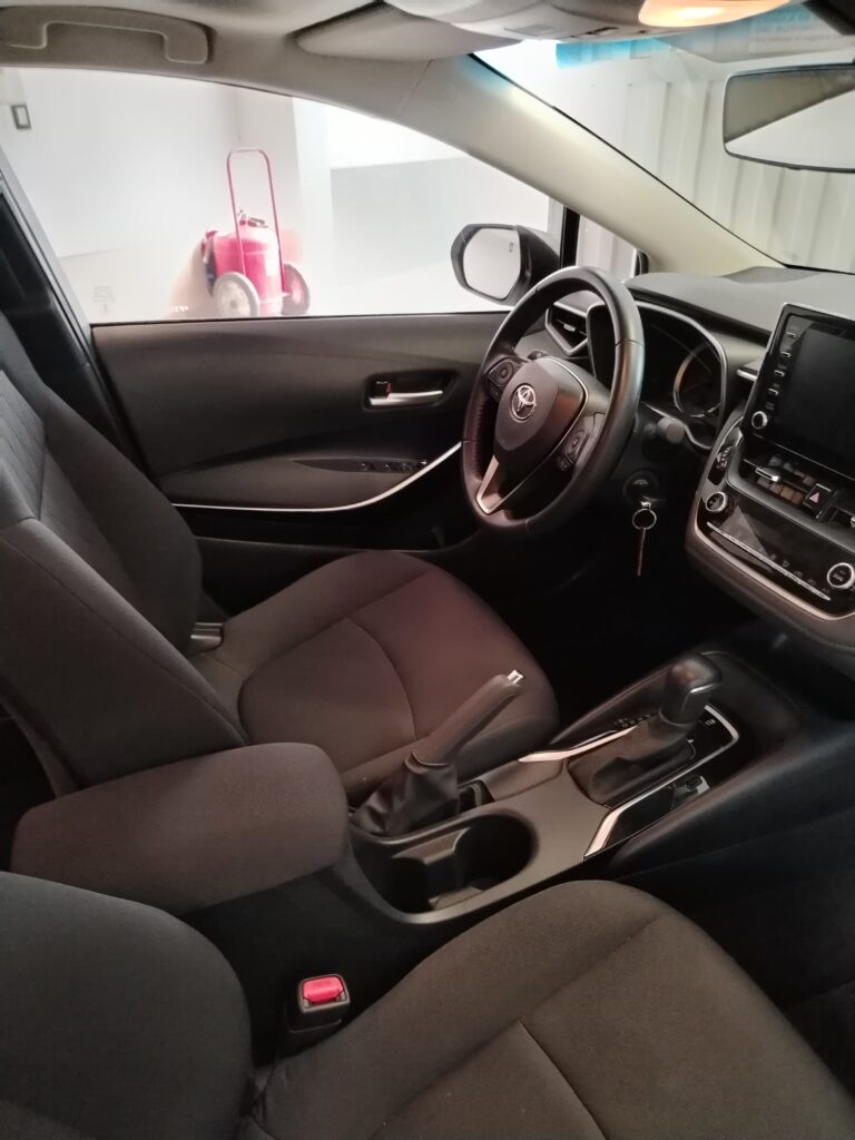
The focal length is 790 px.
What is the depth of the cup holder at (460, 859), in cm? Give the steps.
Edges: (385, 894), (533, 832)
True size ≈ 17.3 cm
Size in pixels = √((533 − 385)² + (894 − 832)²) = 160 px
Depth = focal length × true size ÷ size in pixels = 790 × 17.3 ÷ 160 = 85.4 cm
